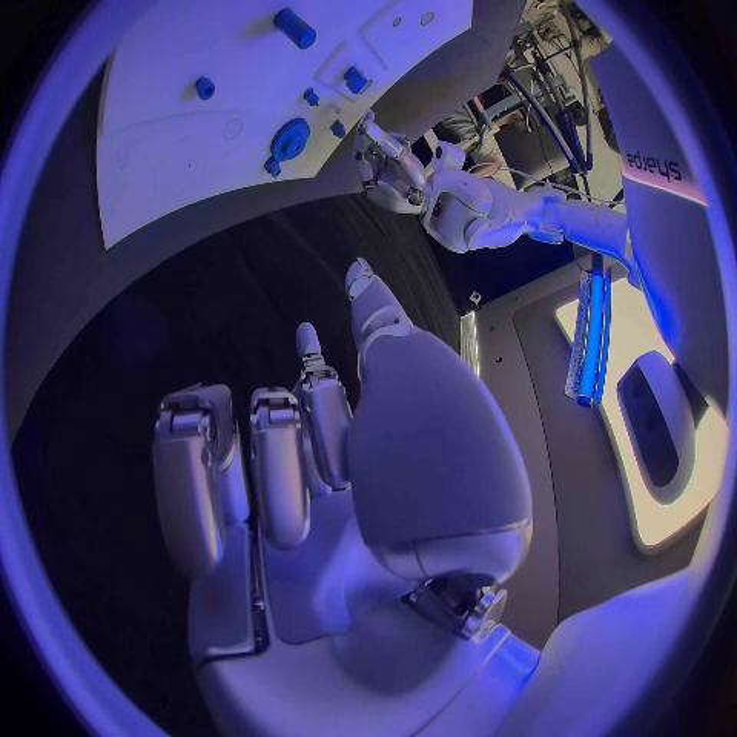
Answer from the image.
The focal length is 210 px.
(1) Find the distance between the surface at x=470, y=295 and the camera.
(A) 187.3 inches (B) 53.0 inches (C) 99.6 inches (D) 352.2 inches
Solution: (C)
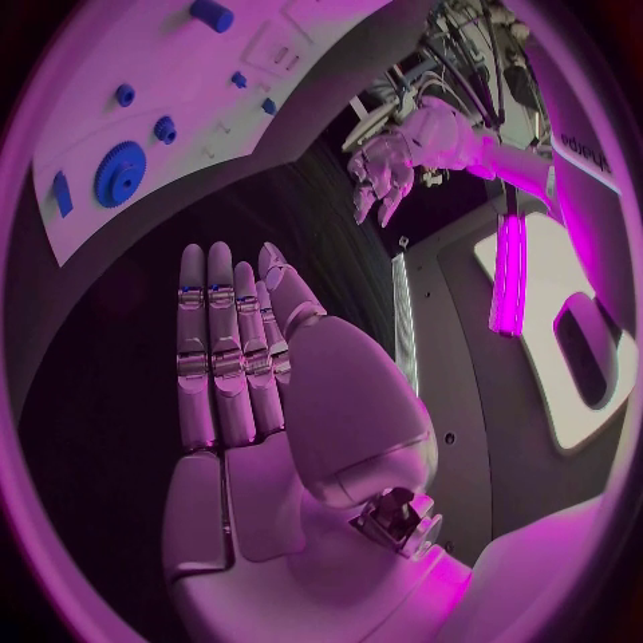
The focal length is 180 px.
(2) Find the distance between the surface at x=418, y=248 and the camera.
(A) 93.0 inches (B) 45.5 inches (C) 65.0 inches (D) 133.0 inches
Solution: (A)
